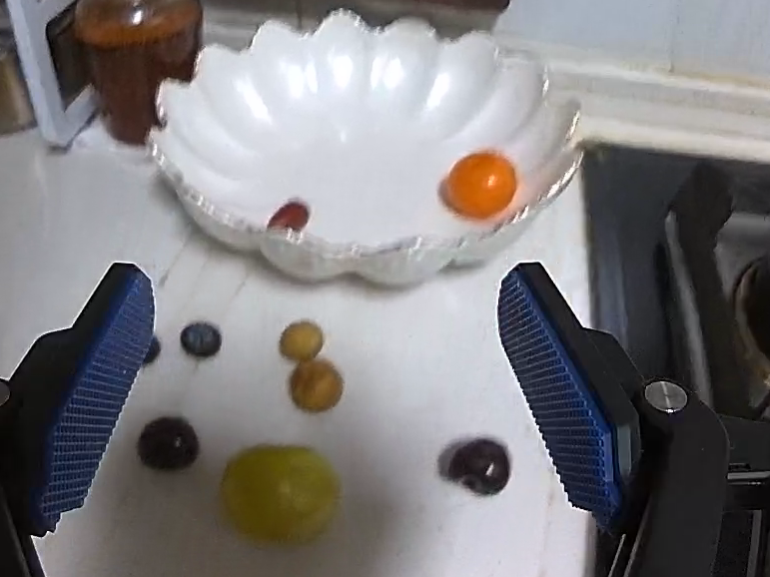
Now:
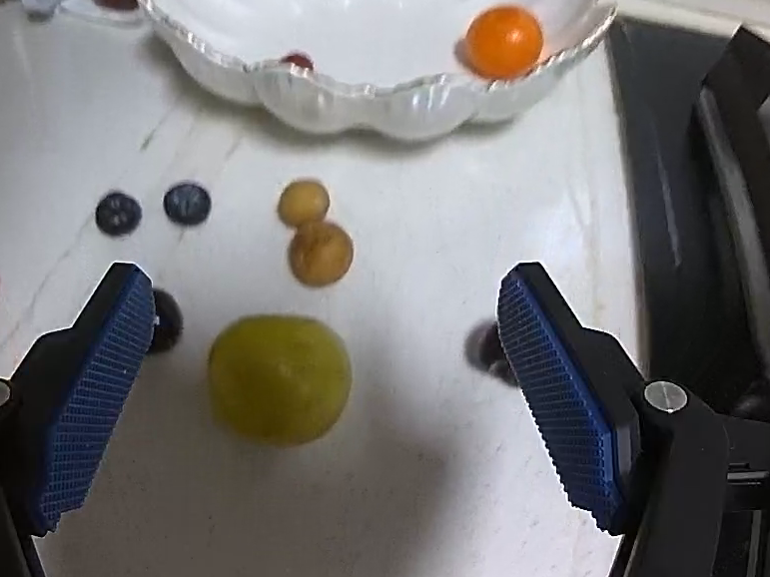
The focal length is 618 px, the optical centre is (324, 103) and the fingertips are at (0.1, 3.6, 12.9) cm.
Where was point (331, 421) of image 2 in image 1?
[322, 528]
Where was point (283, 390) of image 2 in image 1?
[282, 503]
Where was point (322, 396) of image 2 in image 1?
[314, 509]
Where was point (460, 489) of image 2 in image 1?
out of view
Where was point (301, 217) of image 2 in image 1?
[299, 353]
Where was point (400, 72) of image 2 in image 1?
[384, 231]
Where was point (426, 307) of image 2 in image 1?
[406, 429]
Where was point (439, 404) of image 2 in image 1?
[415, 509]
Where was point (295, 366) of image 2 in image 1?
[292, 485]
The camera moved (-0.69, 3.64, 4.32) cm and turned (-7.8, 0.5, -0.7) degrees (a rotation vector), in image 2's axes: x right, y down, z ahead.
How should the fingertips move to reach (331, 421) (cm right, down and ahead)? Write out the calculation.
Match in image 1: (322, 528)
Lens distortion: too large to triangulate
Estimated depth ≈ 18.0 cm
Right of the camera ≈ 0.2 cm
Down from the camera ≈ 10.2 cm
Offset = (right, down, depth) − fingertips = (0.2, 10.2, 18.0) − (0.1, 3.6, 12.9) = (0.1, 6.6, 5.1) cm
Between the fingers? no
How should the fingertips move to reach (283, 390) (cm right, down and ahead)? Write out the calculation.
Match in image 1: (282, 503)
Lens distortion: too large to triangulate
Estimated depth ≈ 17.5 cm
Right of the camera ≈ -1.3 cm
Down from the camera ≈ 8.8 cm
Offset = (right, down, depth) − fingertips = (-1.3, 8.8, 17.5) − (0.1, 3.6, 12.9) = (-1.4, 5.2, 4.6) cm
Between the fingers? no
